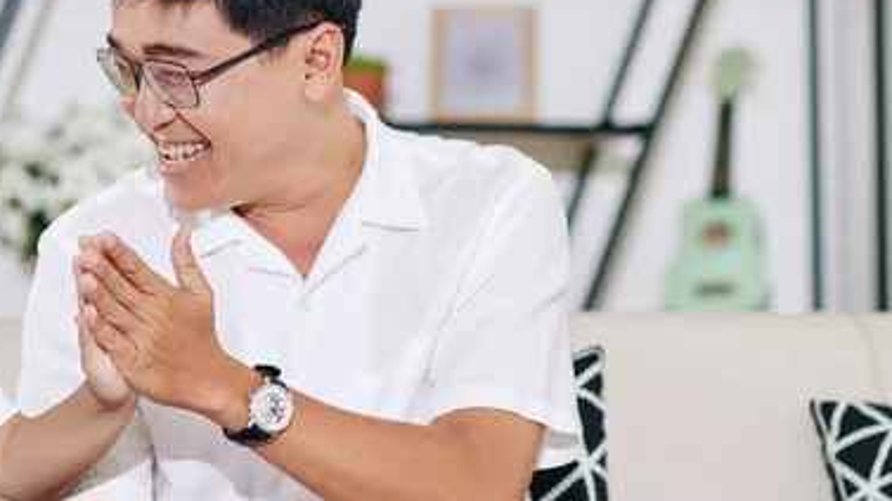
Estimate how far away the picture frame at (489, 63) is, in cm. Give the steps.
Endpoints: (483, 5), (483, 121)
Actual span ≈ 26.6 cm
Span in pixels = 121 - 5 = 116 px
Focal length ≈ 1930 px
Depth = focal length * actual span / span in pixels = 1930 * 26.6 / 116 = 442.6 cm
